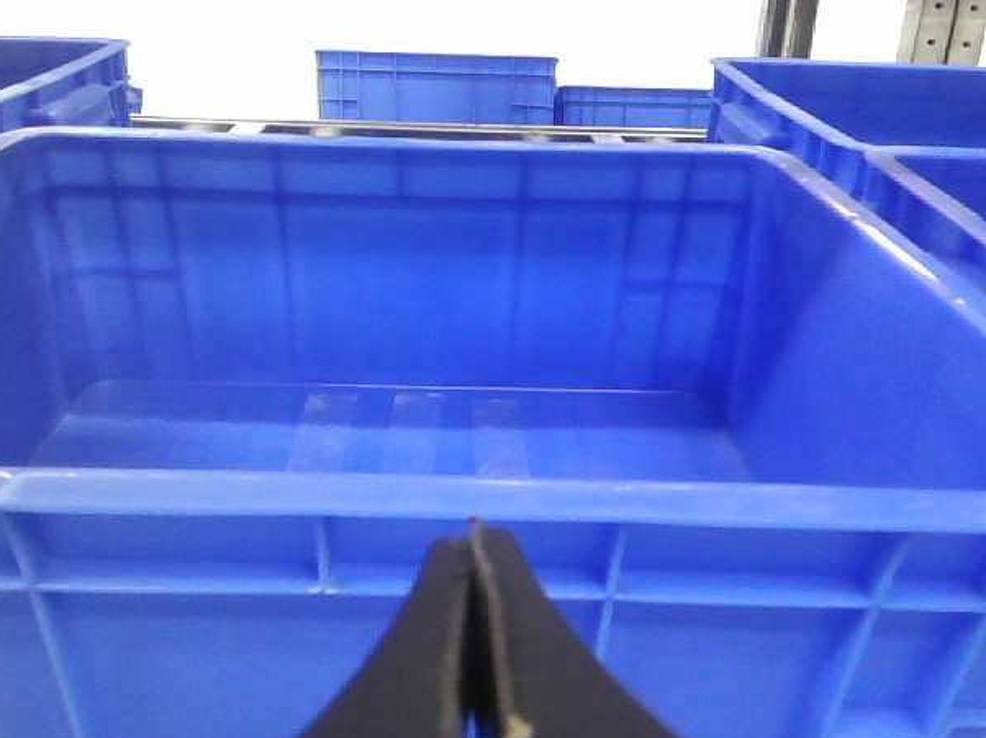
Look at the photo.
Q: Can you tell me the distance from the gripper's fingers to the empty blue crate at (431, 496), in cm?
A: 5.7
